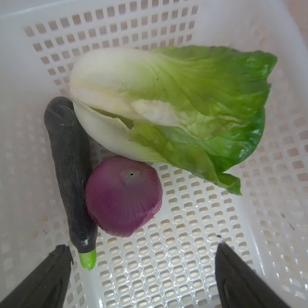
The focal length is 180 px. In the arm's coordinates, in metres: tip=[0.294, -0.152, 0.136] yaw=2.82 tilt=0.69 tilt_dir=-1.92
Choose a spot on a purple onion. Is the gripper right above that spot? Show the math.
Purple onion: pixel (122, 196)
Spot straight below the gripper: (136, 232)
Error right in the image ~ -0.012 m
Error up in the image ~ 0.028 m
Image right, in the arm's axes = (cos(yaw), sin(yaw)) = (cos(2.82), sin(2.82)) = (-0.949, 0.316)
Image up, in the arm's axes = (-sin(yaw), cos(yaw)) = (-0.316, -0.949)
Move = error right * image right + error up * image up = -0.012 * (-0.949, 0.316) + 0.028 * (-0.316, -0.949) = (0.003, -0.030) m
Target = tip + move = (0.294, -0.152) + (0.003, -0.030) = (0.297, -0.182) m
Length of the move = sqrt(0.003**2 + (-0.030)**2) = 0.030 m
Lined up (within 0.02 m)? 0.030 >= 0.02, so no
